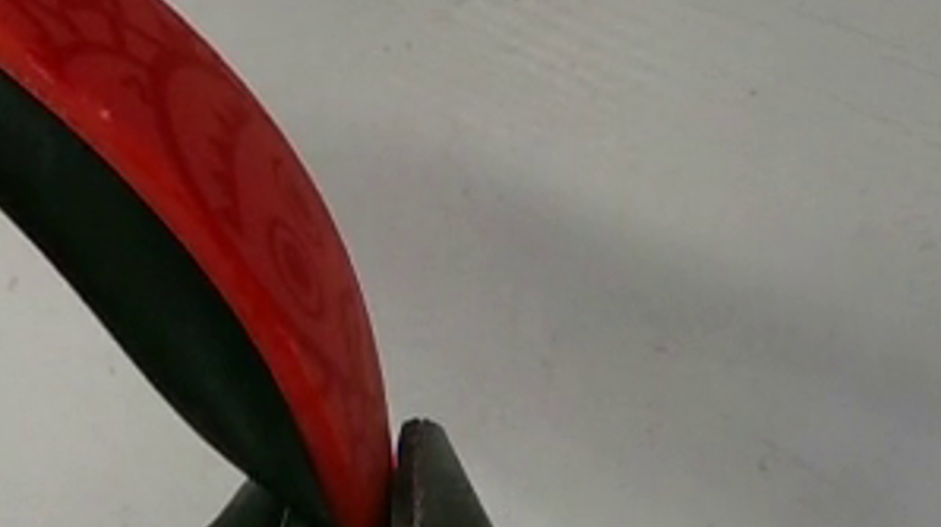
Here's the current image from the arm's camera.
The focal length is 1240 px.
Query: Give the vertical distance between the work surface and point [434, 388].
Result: Approximately 0.000 meters
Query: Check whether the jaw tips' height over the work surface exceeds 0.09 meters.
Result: Yes
